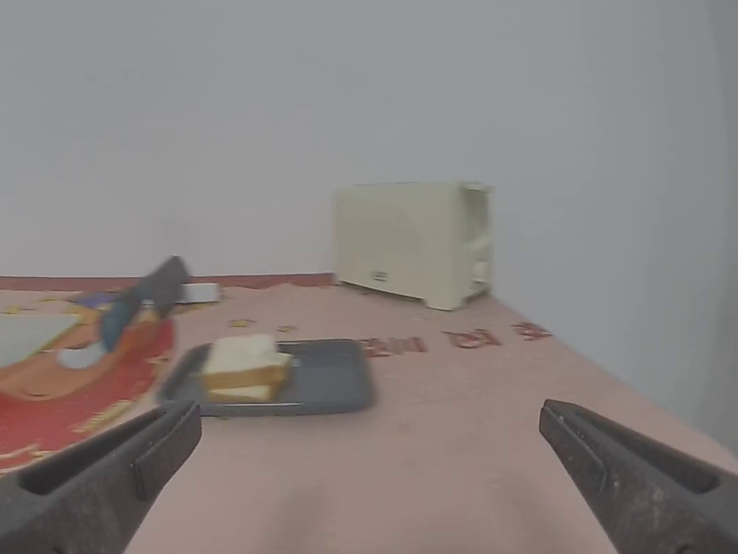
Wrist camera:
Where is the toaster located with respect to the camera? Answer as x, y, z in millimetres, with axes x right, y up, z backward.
(51, -12, -463)

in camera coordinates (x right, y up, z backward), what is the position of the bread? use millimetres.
(-94, -95, -253)

